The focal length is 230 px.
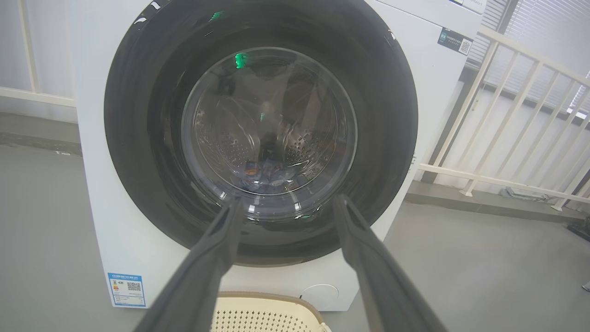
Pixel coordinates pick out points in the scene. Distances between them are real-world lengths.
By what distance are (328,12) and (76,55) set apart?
338mm

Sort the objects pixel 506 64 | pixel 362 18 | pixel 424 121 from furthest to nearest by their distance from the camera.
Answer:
pixel 506 64
pixel 424 121
pixel 362 18

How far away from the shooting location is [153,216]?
365 mm

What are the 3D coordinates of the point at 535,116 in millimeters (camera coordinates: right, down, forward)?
(1310, -245, 1151)

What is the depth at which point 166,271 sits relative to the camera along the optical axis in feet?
1.50

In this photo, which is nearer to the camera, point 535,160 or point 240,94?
point 240,94

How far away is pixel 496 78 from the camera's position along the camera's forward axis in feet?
3.61

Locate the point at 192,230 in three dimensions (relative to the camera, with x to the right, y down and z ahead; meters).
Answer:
(-0.179, 0.121, 0.387)

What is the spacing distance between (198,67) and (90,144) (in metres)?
0.21

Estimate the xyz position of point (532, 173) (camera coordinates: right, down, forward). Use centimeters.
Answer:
(138.0, 7.2, 123.7)

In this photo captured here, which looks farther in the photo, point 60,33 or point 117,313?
point 60,33

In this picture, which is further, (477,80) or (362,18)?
(477,80)

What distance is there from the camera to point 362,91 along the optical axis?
1.141ft

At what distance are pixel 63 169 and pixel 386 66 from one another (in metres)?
1.20

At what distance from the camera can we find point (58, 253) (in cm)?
58.1

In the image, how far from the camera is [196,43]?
0.951 feet

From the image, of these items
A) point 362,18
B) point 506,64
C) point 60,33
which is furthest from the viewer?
point 506,64

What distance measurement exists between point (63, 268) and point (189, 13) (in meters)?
0.72

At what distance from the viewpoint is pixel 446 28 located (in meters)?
0.34

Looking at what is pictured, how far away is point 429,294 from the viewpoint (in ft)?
2.40

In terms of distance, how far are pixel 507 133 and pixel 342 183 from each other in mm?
1346

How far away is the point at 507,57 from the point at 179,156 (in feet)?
5.04

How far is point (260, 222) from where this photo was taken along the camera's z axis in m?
0.42
